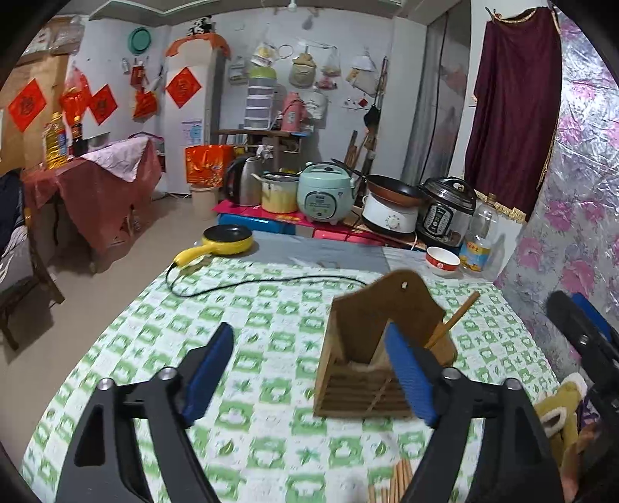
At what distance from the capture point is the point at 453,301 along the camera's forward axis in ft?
1.779

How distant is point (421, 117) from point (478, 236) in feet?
5.671

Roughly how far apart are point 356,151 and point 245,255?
6.401ft

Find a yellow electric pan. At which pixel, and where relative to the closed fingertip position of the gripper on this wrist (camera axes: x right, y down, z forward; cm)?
(227,240), offset (-22.8, -9.9, 49.5)

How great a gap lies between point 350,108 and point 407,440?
244.8 cm

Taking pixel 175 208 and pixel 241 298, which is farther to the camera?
pixel 175 208

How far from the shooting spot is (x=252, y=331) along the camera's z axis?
38.7 cm

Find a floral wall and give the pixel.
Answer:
(572, 233)

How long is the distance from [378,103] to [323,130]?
24.02 inches

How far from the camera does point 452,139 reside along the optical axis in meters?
1.811

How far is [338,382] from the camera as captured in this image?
22.8 centimetres

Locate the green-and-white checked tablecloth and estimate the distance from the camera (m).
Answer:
(271, 310), 0.447 m

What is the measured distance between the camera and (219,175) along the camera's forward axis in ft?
5.586

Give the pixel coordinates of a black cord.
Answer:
(251,281)

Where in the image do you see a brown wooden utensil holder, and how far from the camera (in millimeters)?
[366, 348], 280 millimeters

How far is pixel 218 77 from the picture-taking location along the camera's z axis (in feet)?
5.573

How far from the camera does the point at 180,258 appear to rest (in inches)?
19.51

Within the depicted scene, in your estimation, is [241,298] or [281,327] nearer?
[281,327]

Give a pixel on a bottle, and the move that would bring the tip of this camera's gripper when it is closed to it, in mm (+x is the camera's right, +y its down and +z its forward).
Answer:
[480,236], offset (586, -130, 535)

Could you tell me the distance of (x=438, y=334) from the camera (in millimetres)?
243

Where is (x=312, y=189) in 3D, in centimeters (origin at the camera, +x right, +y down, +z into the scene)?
(0.5, -26.4, 82.3)

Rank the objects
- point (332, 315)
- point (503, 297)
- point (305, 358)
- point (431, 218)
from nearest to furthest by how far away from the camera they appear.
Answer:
point (332, 315), point (305, 358), point (503, 297), point (431, 218)

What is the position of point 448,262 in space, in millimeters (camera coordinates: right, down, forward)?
(426, -5, 649)
